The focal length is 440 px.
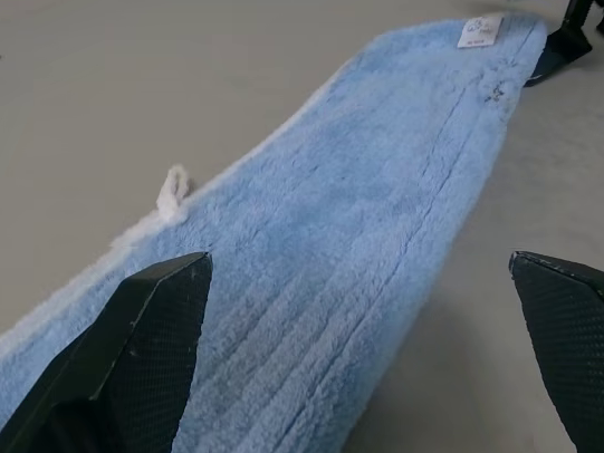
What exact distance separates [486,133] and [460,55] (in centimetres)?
8.0

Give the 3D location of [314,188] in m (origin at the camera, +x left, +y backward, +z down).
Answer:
(-0.005, -0.190, -0.016)

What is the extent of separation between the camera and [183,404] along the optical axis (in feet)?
0.27

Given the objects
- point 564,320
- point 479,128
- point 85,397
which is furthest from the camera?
point 479,128

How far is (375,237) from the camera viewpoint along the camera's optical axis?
0.540ft

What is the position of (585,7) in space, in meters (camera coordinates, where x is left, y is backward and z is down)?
(-0.173, -0.260, -0.134)

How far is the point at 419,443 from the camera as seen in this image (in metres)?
0.12

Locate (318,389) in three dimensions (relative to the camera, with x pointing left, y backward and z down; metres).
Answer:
(-0.005, -0.122, 0.046)

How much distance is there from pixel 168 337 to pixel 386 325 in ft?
0.27

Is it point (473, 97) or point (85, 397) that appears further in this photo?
point (473, 97)

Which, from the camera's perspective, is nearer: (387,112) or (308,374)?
(308,374)

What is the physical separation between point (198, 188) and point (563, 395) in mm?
175

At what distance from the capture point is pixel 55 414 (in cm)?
5.7

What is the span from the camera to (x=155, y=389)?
0.07m

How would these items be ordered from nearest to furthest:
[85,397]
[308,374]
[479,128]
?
[85,397], [308,374], [479,128]

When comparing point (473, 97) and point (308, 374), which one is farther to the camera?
point (473, 97)

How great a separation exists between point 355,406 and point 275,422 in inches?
0.94

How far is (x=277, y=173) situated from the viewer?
0.20 m

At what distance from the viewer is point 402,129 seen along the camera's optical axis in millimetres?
212

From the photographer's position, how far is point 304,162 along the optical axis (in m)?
0.20

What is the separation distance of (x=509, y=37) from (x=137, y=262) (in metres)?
0.24

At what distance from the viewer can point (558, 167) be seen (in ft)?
0.71

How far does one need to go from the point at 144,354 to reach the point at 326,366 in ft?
0.23
